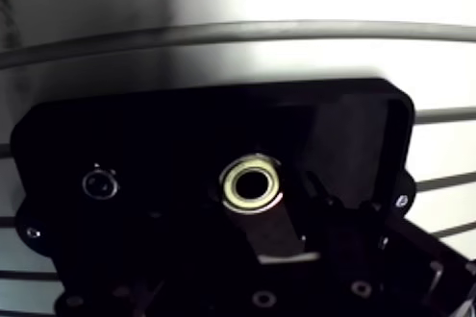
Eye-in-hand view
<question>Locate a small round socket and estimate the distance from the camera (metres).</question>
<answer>(x=99, y=183), 0.181 m</answer>
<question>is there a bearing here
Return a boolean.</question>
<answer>true</answer>
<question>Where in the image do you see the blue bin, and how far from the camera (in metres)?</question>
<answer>I can't see the blue bin here.</answer>
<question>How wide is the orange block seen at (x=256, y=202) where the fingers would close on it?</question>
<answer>There isn't an orange block in this view.</answer>
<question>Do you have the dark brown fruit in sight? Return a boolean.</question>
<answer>false</answer>
